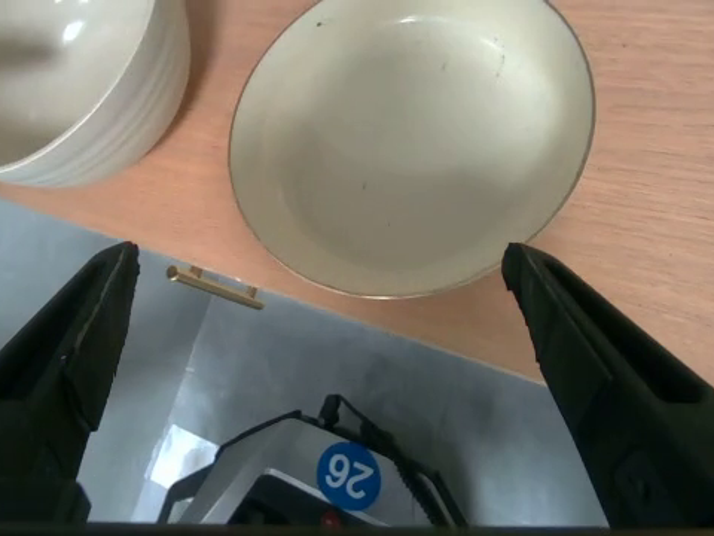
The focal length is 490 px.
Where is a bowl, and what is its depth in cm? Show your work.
Location: (414, 127)
Edge pixels: (231, 148), (588, 148)
Apparent span = 588 - 231 = 357 px
Real span: about 16.7 cm
Distance from the camera = focal length * real span / apparent span = 490 * 16.7 / 357 = 22.9 cm
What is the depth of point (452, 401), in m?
0.924
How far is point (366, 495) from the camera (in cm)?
71.0
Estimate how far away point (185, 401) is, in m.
1.138
